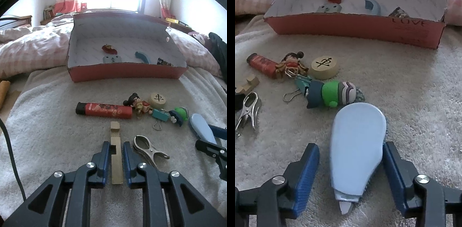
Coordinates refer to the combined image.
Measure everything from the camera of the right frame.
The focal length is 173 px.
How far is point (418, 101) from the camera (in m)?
0.153
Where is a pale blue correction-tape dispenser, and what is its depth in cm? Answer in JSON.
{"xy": [357, 147], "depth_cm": 11.4}
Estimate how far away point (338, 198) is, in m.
0.094
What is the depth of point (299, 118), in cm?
15.2
